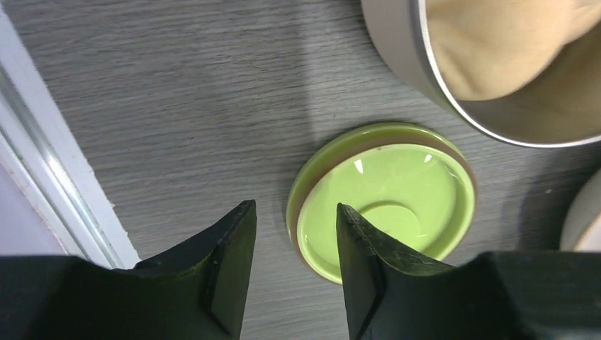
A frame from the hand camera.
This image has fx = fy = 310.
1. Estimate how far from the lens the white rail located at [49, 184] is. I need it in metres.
Maybe 0.191 metres.
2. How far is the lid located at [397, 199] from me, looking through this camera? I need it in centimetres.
About 17.7 centimetres from the camera.
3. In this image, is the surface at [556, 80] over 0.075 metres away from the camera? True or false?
True
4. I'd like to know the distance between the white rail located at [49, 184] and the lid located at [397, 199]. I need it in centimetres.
Estimated: 21.5 centimetres.
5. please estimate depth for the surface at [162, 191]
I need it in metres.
Its depth is about 0.172 metres.
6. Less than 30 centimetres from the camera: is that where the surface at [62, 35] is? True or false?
True
